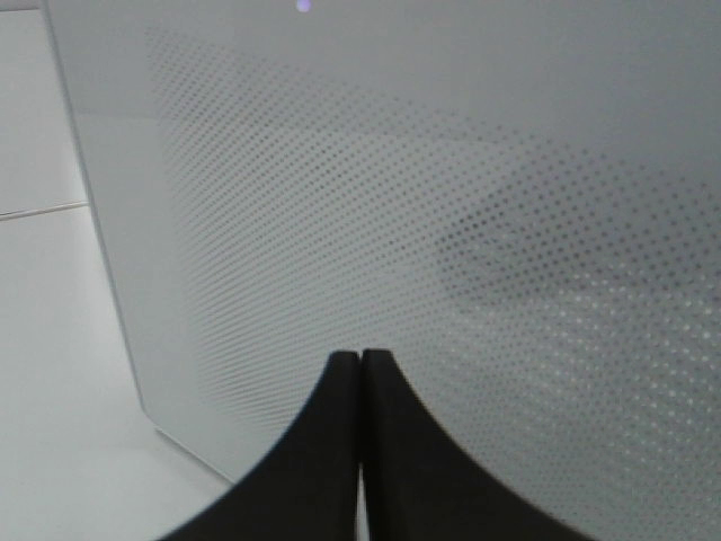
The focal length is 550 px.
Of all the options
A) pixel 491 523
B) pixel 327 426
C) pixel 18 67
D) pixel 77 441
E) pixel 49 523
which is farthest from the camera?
pixel 18 67

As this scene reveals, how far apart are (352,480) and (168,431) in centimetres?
24.9

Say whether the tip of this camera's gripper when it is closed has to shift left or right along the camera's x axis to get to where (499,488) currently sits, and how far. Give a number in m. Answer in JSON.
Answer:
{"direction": "right", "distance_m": 0.018}

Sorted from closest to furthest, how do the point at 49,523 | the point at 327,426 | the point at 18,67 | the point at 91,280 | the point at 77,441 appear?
the point at 327,426 → the point at 49,523 → the point at 77,441 → the point at 91,280 → the point at 18,67

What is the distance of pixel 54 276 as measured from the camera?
42.7 cm

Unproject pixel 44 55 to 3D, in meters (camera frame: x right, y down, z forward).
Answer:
(-0.460, -0.278, 0.822)

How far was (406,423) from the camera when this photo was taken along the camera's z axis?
0.284 feet

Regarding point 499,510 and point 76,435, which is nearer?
point 499,510

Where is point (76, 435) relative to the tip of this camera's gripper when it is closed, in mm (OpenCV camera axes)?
(-157, 74, 191)

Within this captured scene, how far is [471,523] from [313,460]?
0.02 meters

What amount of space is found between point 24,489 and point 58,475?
0.02m

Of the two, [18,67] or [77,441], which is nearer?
[77,441]

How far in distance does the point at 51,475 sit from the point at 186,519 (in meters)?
0.08

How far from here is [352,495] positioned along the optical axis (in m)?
0.07

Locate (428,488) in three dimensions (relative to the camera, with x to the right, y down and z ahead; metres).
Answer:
(0.009, 0.030, 0.069)

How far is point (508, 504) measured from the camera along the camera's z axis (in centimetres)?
6.5

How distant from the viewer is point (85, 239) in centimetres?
46.7

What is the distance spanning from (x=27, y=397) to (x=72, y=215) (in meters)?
0.21

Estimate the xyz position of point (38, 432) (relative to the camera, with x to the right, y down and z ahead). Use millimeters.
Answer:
(-178, 104, 313)

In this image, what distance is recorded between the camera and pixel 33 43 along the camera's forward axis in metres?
0.86

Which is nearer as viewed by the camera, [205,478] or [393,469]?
[393,469]

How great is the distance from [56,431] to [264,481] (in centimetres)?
29.8

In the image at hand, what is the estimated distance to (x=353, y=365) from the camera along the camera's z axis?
10.8 cm

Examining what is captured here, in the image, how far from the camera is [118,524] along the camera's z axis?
271 millimetres

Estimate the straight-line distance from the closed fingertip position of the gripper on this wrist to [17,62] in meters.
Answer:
0.88

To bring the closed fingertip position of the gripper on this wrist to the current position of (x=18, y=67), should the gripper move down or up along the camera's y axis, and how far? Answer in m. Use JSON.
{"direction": "up", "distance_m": 0.281}

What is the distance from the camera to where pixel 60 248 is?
0.46m
